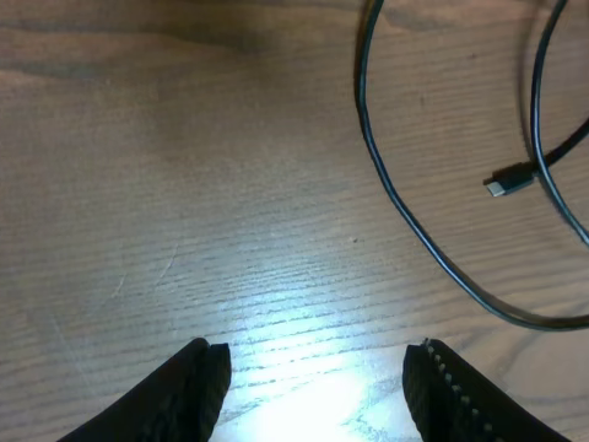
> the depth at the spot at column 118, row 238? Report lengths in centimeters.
Close to 20.2 centimeters.
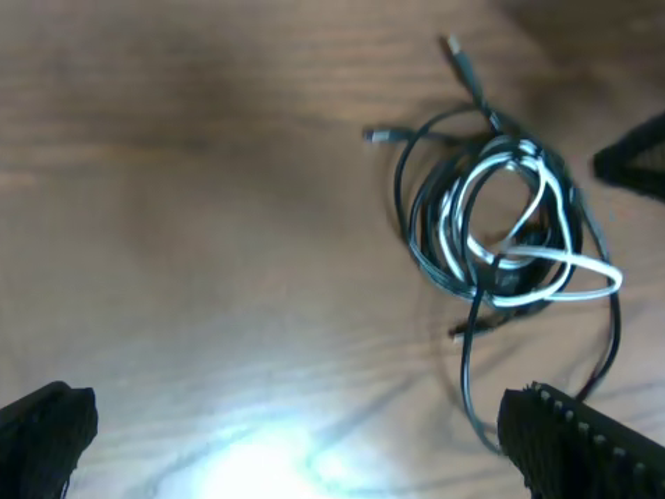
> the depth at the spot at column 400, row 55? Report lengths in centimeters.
Close to 34.2 centimeters.
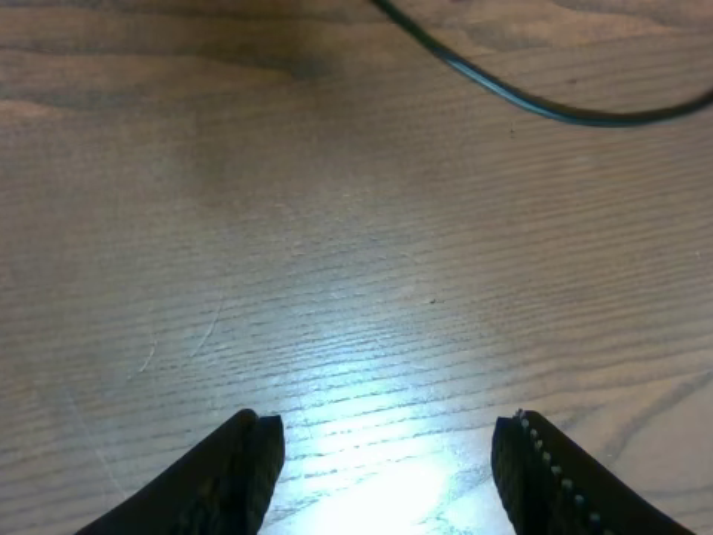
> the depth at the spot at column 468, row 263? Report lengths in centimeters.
Close to 22.2 centimeters.
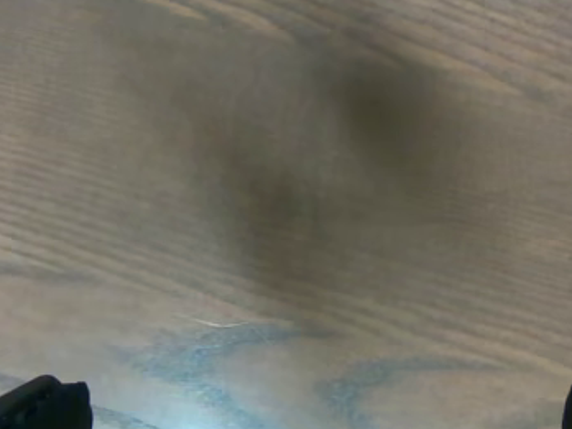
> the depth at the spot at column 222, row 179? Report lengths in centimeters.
Close to 33.8 centimeters.
